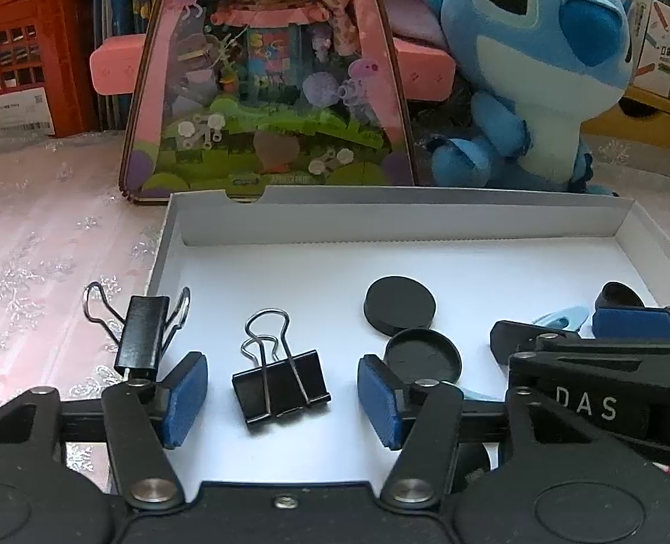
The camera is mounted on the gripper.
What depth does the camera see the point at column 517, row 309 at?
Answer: 217 millimeters
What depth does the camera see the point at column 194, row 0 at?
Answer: 181 millimeters
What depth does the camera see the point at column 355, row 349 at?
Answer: 189 millimeters
